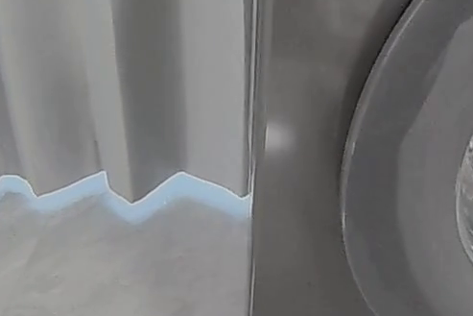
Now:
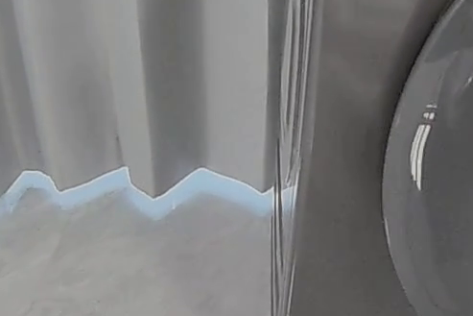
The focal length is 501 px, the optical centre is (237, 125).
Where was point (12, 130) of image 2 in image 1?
out of view
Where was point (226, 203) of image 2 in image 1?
[205, 208]
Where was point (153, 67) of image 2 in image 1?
[129, 71]
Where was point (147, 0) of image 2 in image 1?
[121, 3]
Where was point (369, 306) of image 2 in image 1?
out of view
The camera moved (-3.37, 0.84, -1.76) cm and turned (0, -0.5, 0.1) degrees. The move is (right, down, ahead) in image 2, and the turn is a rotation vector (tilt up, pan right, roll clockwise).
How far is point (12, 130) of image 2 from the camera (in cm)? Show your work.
Match in image 1: out of view, so can't triangulate
Depth by eye ≈ 101.3 cm
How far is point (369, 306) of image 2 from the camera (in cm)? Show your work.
Match in image 1: out of view, so can't triangulate
Depth by eye ≈ 46.4 cm
